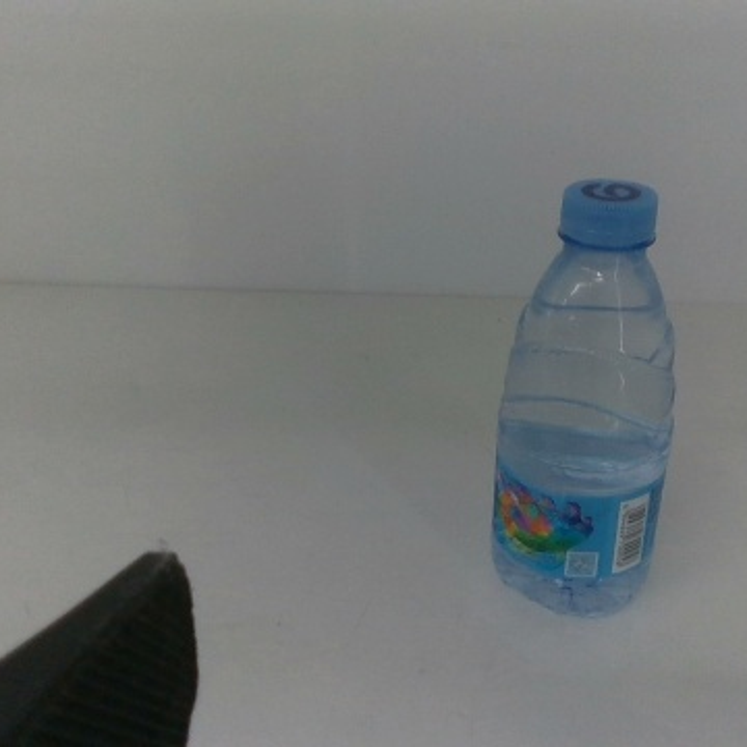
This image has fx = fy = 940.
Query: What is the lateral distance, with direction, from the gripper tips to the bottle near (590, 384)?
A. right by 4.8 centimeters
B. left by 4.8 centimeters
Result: A
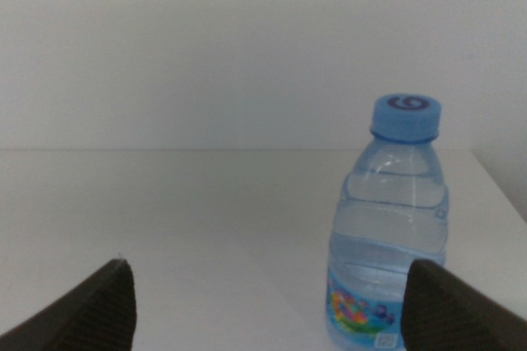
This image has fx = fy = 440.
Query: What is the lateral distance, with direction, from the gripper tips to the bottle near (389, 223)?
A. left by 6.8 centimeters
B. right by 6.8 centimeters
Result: B
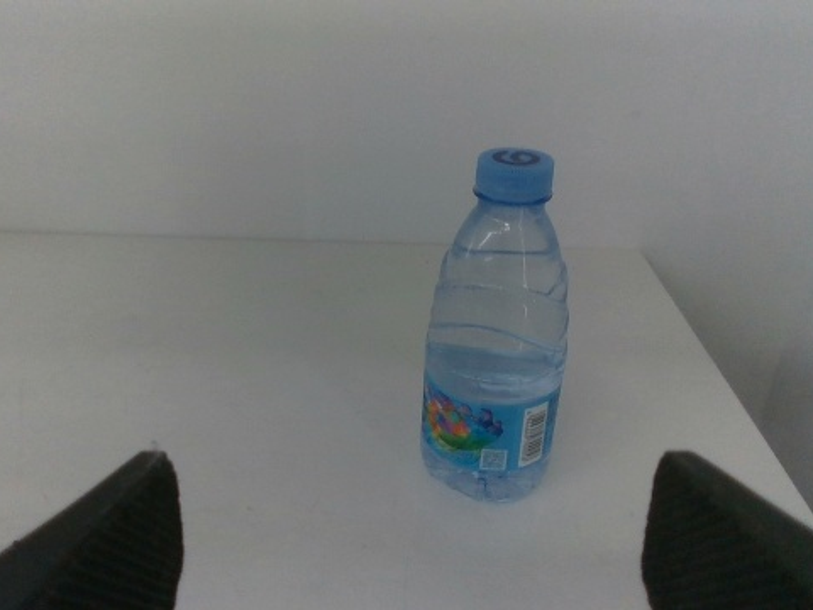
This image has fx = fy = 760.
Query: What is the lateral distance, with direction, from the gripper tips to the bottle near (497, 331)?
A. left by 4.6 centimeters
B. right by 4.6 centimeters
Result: B
